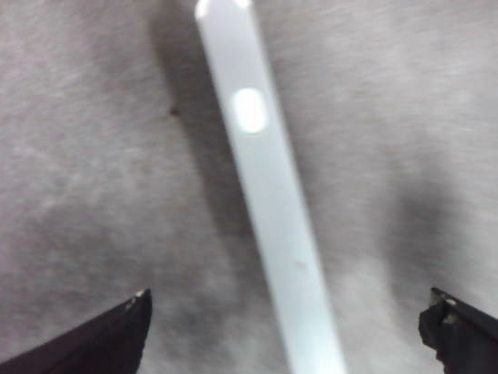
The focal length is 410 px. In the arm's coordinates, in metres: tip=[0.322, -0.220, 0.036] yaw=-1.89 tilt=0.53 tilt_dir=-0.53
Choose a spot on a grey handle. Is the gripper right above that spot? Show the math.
Grey handle: at (279, 229)
Where the gripper would land: (283, 301)
Error right in the picture ≈ -0.002 m
Error up in the picture ≈ 0.027 m
Picture right, in the arm's axes = (cos(yaw), sin(yaw)) = (cos(-1.89), sin(-1.89)) = (-0.314, -0.949)
Picture up, in the arm's axes = (-sin(yaw), cos(yaw)) = (0.949, -0.314)
Move = error right * picture right + error up * picture up = -0.002 * (-0.314, -0.949) + 0.027 * (0.949, -0.314) = (0.026, -0.007) m
New position = tip + move = (0.322, -0.220) + (0.026, -0.007) = (0.348, -0.227) m
Distance to move = sqrt(0.026^2 + (-0.007)^2) = 0.027 m
Lined up (within 0.02 m)? 0.027 >= 0.02, so no
